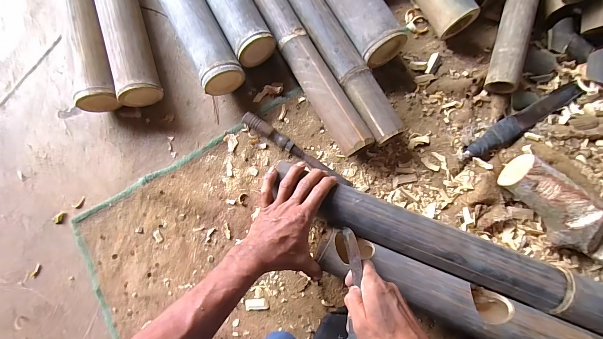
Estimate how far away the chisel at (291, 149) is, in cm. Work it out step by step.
Edge pixels: (245, 113), (351, 186)
Real size across the view ≈ 24.2 cm
Size in the image = √((351 − 245)² + (186 − 113)²) = 129 px
Focal length ≈ 290 px
Depth = focal length × real size ÷ size in the image = 290 × 24.2 ÷ 129 = 54.4 cm
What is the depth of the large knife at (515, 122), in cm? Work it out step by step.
Edge pixels: (464, 159), (577, 84)
Real size across the view ≈ 24.8 cm
Size in the image = √((577 − 464)² + (159 − 84)²) = 136 px
Depth = focal length × real size ÷ size in the image = 290 × 24.8 ÷ 136 = 52.9 cm
